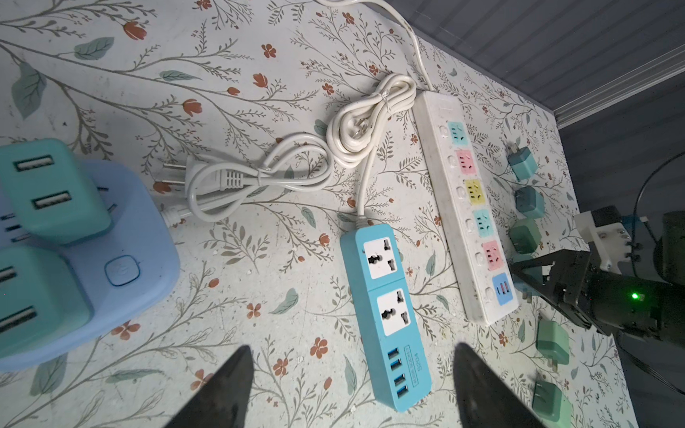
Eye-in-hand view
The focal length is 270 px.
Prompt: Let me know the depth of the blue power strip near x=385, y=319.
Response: 25.4 centimeters

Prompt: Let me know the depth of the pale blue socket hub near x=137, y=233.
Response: 18.0 centimeters

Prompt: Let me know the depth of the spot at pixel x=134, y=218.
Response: 18.1 centimeters

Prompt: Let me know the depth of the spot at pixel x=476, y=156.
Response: 44.6 centimeters

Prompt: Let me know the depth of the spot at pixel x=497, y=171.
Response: 46.5 centimeters

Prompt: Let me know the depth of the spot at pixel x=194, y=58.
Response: 25.4 centimeters

